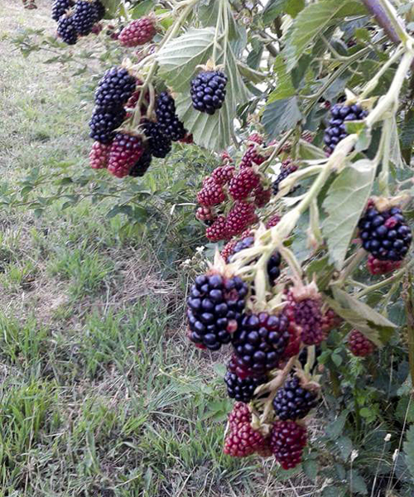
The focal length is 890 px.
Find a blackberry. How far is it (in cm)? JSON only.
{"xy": [215, 309], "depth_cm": 34.7}
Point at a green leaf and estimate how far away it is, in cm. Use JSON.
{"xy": [346, 207], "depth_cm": 35.2}
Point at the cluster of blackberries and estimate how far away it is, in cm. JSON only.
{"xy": [129, 143], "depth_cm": 49.5}
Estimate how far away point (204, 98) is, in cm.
47.6
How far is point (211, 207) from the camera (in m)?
0.662
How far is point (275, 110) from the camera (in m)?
0.566
